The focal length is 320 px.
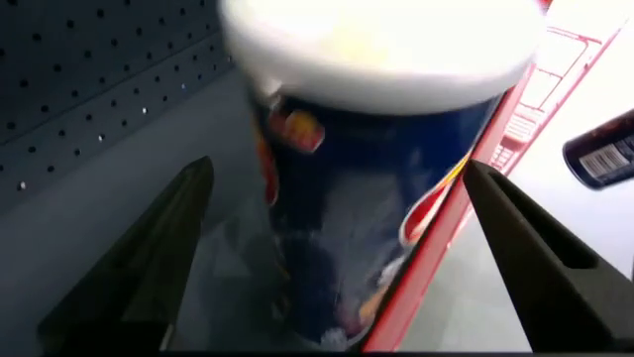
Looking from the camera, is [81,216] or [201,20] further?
[201,20]

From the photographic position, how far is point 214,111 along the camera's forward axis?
0.367m

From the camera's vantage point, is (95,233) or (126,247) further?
(95,233)

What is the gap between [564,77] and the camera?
83.8 centimetres

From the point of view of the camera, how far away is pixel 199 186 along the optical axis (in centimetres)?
11.5

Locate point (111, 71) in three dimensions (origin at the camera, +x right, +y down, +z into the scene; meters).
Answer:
(-0.187, -0.102, 0.294)

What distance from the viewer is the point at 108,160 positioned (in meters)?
0.315

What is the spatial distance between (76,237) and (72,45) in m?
0.154

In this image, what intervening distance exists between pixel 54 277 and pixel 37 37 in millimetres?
179

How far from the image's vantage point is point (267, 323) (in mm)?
226

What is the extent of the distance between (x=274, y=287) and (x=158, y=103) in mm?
241

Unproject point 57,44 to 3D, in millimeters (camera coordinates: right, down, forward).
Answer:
(-199, -108, 250)

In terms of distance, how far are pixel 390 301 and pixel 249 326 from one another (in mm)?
102

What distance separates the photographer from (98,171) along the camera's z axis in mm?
307

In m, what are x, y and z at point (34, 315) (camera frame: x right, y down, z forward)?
(-0.196, 0.092, 0.226)

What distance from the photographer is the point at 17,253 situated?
0.255 meters

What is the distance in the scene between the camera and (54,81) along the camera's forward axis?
0.260 m

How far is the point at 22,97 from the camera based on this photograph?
248mm

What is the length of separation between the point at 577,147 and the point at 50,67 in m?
0.525

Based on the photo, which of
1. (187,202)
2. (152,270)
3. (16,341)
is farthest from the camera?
(16,341)

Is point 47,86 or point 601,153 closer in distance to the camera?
point 47,86

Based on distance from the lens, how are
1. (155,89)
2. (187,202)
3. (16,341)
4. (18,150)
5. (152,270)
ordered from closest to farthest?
(152,270), (187,202), (16,341), (18,150), (155,89)

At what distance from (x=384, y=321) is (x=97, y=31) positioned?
325mm
